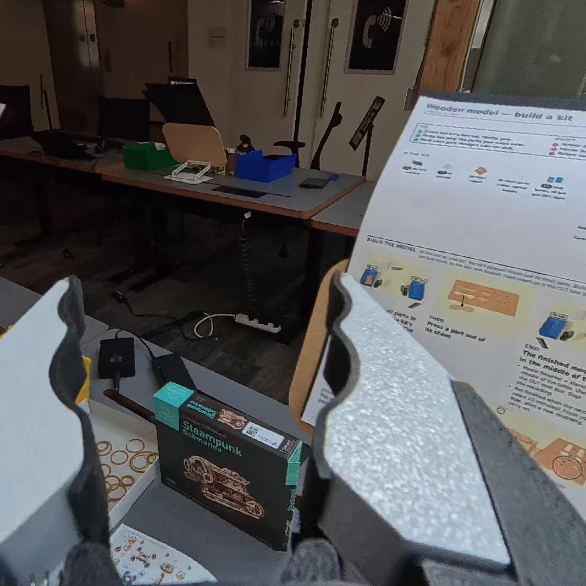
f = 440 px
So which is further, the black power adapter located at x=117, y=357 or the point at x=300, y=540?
the black power adapter located at x=117, y=357
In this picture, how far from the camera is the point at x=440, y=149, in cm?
~54.7 centimetres
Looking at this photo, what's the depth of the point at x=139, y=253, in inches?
~110.2 inches
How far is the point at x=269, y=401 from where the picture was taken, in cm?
~81.3 centimetres
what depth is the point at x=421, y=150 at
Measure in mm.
~553 millimetres
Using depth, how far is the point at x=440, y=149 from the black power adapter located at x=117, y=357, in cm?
~64.1 centimetres
